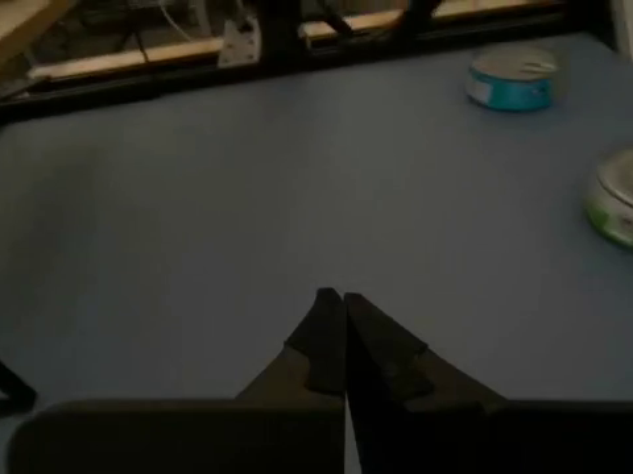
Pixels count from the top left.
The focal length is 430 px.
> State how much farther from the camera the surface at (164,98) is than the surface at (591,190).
243 mm
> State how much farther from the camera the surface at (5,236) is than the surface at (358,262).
67 mm
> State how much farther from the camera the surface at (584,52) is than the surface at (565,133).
111 mm
